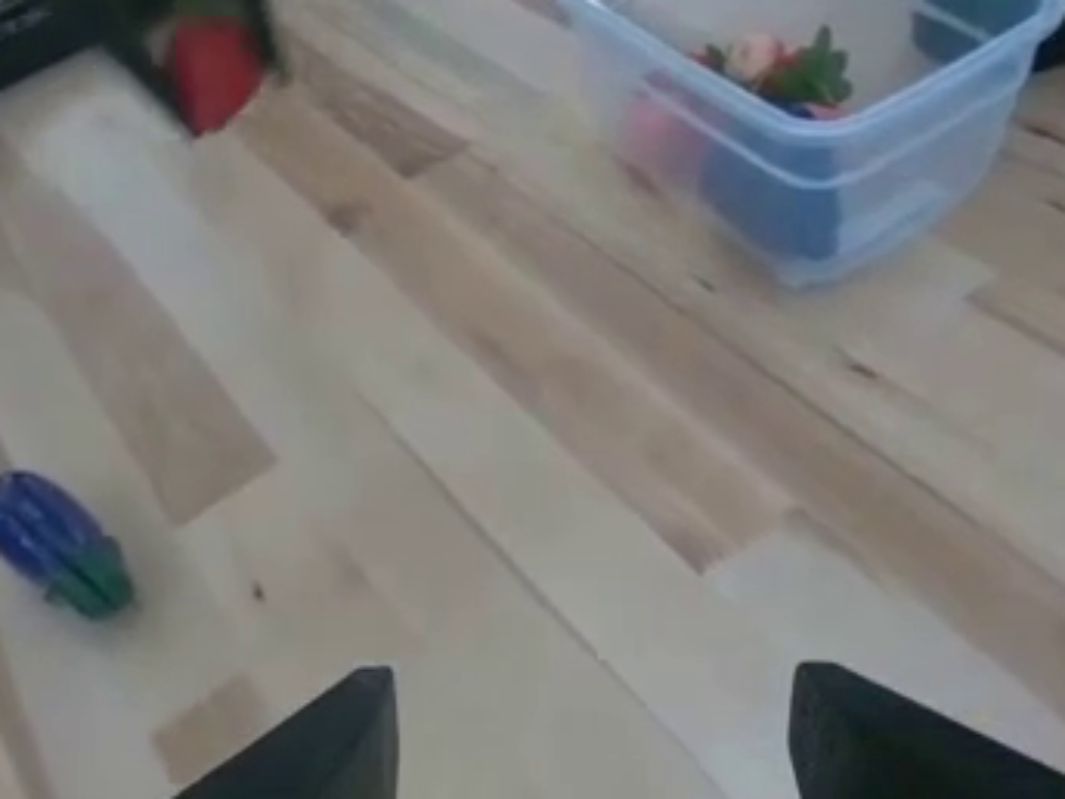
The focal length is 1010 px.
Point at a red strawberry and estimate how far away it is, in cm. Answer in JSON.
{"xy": [212, 69], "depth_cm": 33.1}
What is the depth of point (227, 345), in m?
0.445
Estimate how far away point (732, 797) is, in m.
0.289
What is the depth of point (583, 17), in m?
0.395
